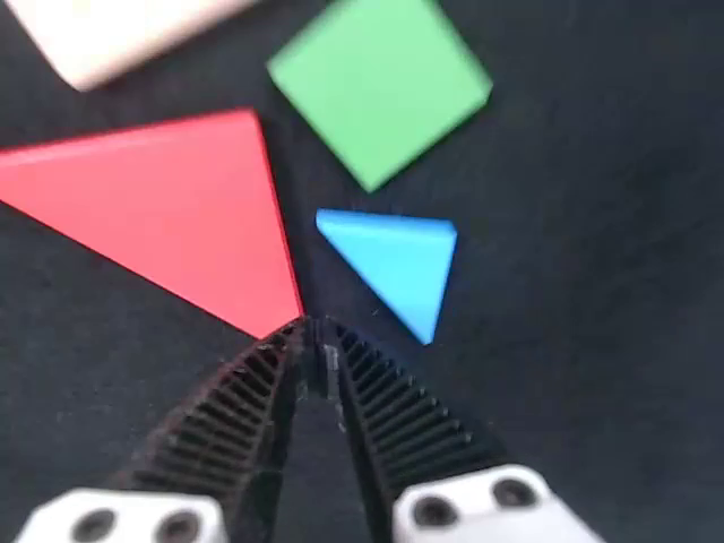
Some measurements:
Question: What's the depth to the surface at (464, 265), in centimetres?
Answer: Close to 14.3 cm.

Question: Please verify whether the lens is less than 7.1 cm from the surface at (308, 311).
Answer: Nope

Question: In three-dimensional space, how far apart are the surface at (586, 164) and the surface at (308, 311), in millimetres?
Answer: Around 84 mm, point to point.

